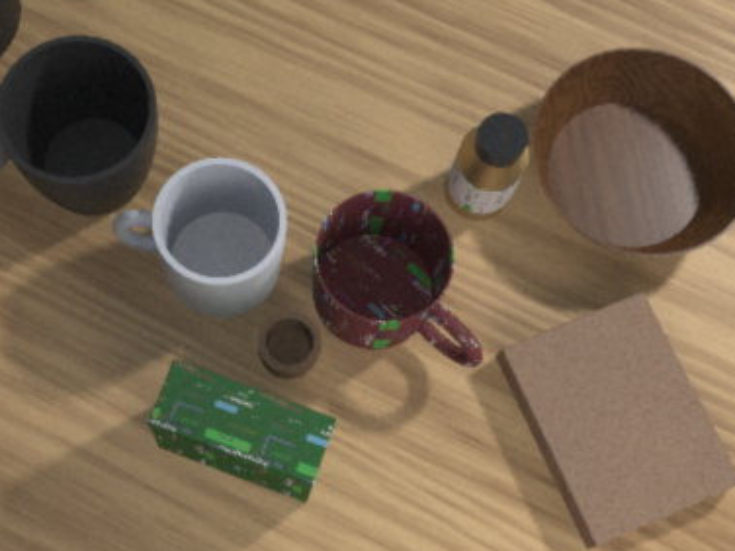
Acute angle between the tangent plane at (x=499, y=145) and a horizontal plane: 1 degree
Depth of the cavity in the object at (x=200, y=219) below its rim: 3.1 inches
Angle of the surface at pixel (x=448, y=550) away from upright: 90 degrees
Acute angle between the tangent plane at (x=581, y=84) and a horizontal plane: 66 degrees
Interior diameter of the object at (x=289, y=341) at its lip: 1.2 inches
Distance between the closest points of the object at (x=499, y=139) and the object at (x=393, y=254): 1.4 inches
